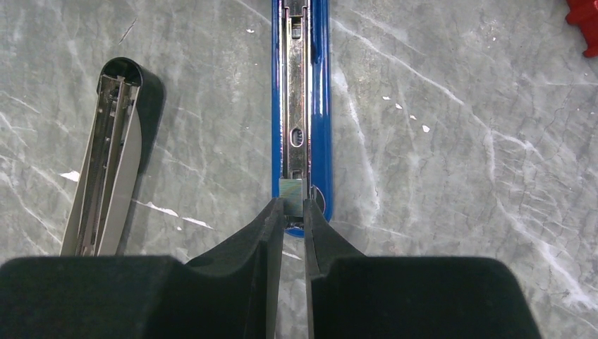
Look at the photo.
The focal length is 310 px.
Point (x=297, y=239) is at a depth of 19 cm.
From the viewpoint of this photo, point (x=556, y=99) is 17 cm away.
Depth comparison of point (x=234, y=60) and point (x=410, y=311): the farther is point (x=234, y=60).
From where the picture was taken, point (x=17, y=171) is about 21 cm away.
